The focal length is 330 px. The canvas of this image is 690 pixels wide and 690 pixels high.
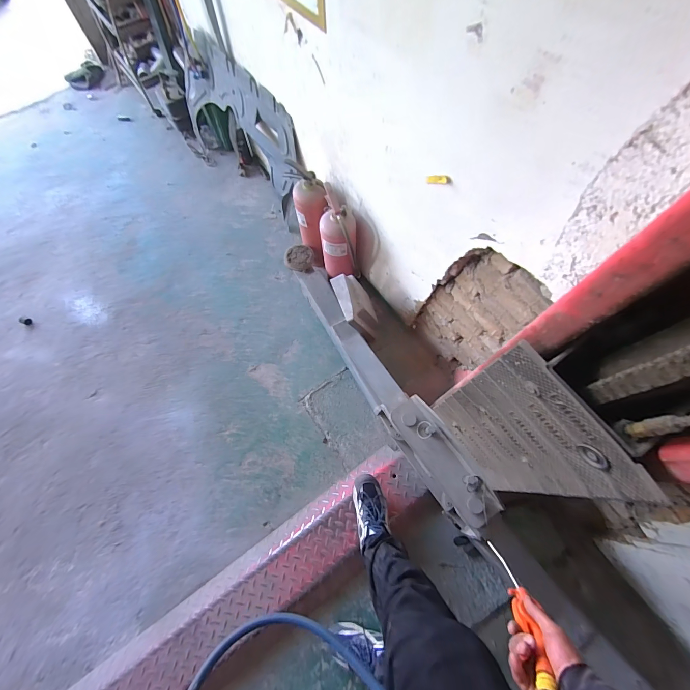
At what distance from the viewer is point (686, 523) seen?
73.3 cm

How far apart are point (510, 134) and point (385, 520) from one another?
40.75 inches

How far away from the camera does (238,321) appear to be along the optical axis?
146.4cm

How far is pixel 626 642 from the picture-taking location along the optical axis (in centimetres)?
102.3

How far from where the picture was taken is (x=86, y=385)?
1.327 m

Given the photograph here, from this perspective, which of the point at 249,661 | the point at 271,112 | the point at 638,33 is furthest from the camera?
the point at 271,112

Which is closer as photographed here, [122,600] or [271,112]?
[122,600]

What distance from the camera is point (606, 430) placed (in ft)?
1.525

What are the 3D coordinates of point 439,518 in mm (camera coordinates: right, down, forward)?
(324, 599, 1132)

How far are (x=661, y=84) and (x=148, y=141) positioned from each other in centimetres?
236.7

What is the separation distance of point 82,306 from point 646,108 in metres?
1.892

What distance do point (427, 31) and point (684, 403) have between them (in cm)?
75.0

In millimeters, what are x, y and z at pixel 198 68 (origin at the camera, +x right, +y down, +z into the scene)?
(-682, -1276, 1531)

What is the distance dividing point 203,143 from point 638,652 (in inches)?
109.47

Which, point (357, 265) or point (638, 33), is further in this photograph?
point (357, 265)

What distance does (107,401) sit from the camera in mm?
1308

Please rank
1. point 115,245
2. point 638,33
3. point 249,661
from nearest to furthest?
point 638,33 → point 249,661 → point 115,245

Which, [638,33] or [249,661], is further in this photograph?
[249,661]

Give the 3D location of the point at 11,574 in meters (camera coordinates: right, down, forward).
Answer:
(-1.155, 0.796, 1.068)

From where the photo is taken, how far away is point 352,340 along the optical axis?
50.23 inches

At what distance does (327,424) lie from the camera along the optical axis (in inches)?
49.92

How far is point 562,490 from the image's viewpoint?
60.6 cm

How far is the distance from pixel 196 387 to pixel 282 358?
0.374 m
